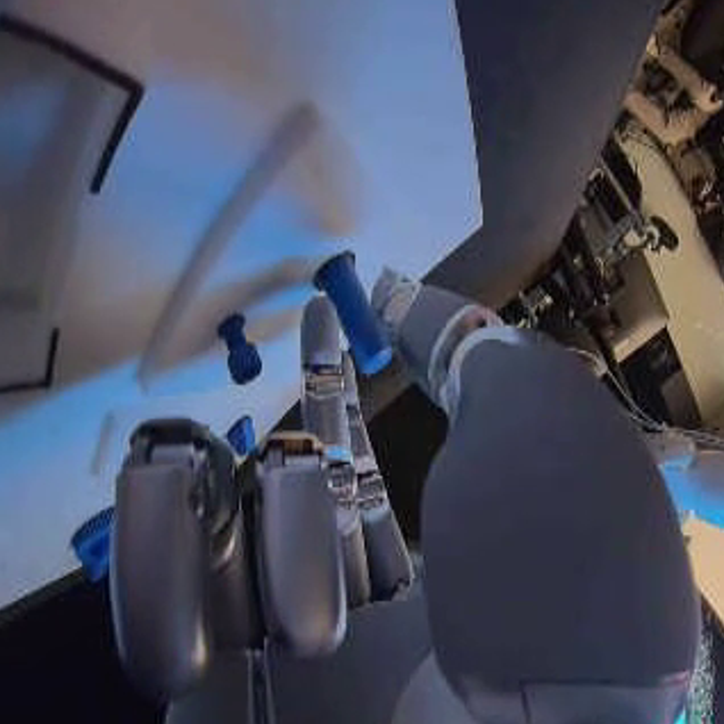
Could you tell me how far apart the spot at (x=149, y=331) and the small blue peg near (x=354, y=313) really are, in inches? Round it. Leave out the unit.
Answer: 3
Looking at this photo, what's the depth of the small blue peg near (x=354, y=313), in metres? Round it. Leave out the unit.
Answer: 0.13
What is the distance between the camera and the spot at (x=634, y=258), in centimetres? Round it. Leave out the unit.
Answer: 114
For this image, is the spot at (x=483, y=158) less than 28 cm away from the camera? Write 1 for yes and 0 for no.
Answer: 1
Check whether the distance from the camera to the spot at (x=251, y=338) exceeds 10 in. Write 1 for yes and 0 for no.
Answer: 0
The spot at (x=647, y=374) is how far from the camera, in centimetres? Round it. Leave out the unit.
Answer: 207
